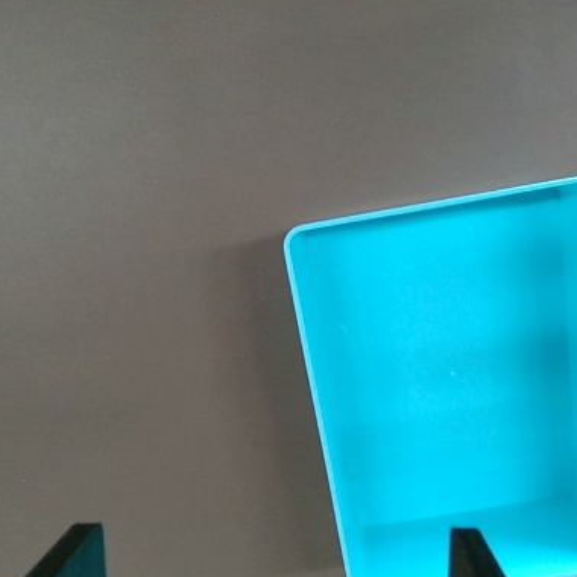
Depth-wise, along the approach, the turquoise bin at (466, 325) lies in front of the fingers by 36 cm.
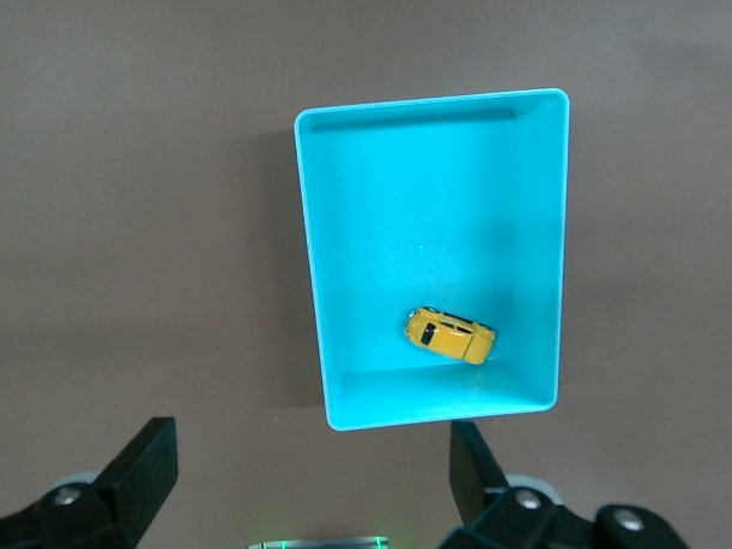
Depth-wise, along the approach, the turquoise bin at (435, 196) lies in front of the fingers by 37 cm.
